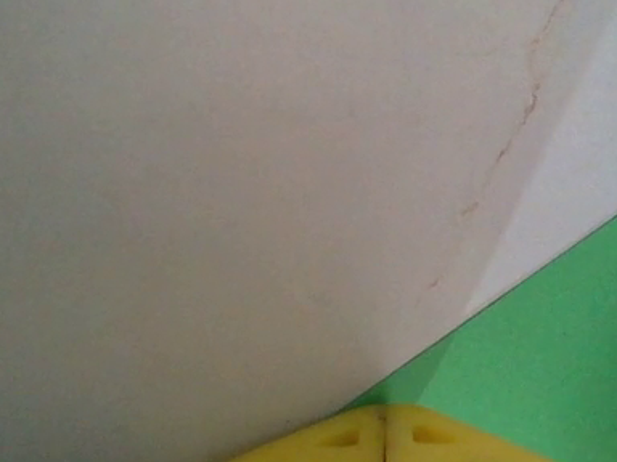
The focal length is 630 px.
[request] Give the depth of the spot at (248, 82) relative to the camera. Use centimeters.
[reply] 6.3
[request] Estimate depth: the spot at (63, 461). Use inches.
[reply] 2.6
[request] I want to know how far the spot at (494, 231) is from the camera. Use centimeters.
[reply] 9.6
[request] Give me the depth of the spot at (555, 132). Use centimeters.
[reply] 9.8
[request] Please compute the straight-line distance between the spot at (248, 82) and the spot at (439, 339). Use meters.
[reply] 0.053
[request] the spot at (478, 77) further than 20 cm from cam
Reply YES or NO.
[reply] NO.
